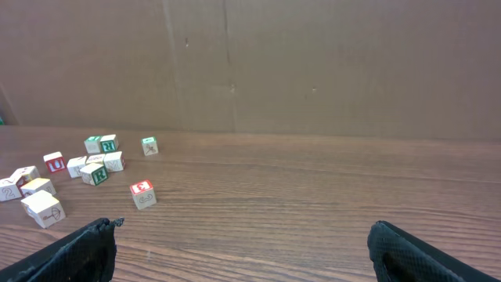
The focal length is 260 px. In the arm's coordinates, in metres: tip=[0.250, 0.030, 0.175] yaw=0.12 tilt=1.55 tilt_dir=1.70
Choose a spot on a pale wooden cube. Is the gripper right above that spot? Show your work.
Pale wooden cube: pixel (42, 206)
Going straight down, the gripper lands: below the picture
Error right in the picture ≈ -0.312 m
Error up in the picture ≈ 0.217 m
Picture right, in the arm's axes = (cos(yaw), sin(yaw)) = (cos(0.12), sin(0.12)) = (0.993, 0.120)
Picture up, in the arm's axes = (-sin(yaw), cos(yaw)) = (-0.120, 0.993)
Move = error right · picture right + error up · picture up = -0.312 · (0.993, 0.120) + 0.217 · (-0.120, 0.993) = (-0.336, 0.178) m
Target = tip + move = (0.250, 0.030) + (-0.336, 0.178) = (-0.086, 0.208) m
Distance to move = √((-0.336)² + 0.178²) = 0.380 m
Lined up (within 0.02 m)? 0.380 ≥ 0.02, so no
